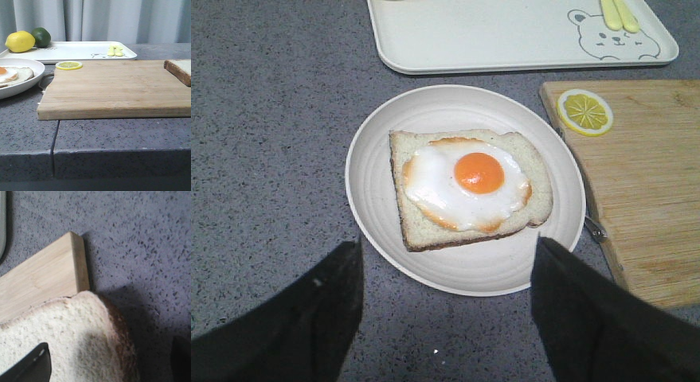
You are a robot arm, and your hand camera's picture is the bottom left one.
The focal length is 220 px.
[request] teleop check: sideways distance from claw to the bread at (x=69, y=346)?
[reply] 0.028m left
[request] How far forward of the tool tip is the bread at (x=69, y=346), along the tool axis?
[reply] about 0.026m
